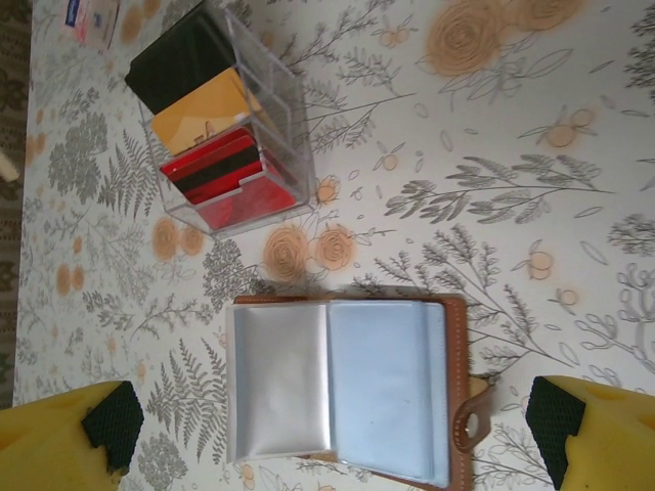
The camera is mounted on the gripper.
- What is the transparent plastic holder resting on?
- A table surface with a botanical pattern
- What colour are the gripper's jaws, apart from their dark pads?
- The gripper's jaws are yellow.
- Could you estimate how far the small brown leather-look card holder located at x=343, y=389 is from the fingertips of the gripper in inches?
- Approx. 6.1 inches
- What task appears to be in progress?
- Possibly moving cards between holders
